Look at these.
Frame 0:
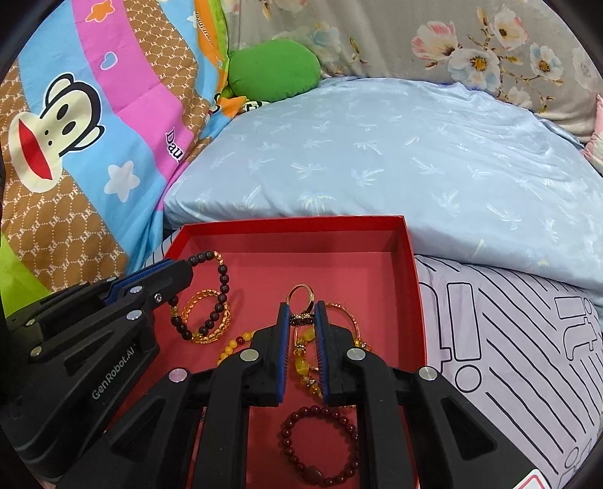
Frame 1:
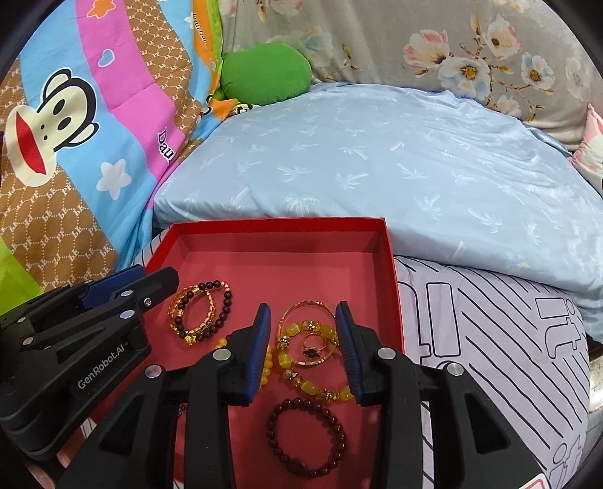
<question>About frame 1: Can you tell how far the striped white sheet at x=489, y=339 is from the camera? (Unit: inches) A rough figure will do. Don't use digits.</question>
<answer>six inches</answer>
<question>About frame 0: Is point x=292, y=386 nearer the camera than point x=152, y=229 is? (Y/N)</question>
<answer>Y</answer>
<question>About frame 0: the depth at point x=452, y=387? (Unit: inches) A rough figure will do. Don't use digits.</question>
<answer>two inches</answer>
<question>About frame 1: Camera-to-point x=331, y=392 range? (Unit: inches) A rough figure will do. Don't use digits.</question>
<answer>six inches</answer>
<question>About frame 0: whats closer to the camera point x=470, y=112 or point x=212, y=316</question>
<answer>point x=212, y=316</answer>
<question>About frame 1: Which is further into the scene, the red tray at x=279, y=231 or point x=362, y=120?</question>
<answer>point x=362, y=120</answer>
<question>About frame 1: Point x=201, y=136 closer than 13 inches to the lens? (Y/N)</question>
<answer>N</answer>
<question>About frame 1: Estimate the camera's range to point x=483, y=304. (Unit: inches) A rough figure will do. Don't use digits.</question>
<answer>seven inches</answer>
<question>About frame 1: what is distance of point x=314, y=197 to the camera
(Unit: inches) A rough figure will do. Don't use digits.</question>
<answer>eleven inches</answer>
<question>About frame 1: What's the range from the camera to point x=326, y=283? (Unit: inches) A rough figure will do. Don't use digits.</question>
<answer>nine inches</answer>
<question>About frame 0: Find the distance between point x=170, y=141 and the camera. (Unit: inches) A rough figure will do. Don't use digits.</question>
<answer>fourteen inches</answer>
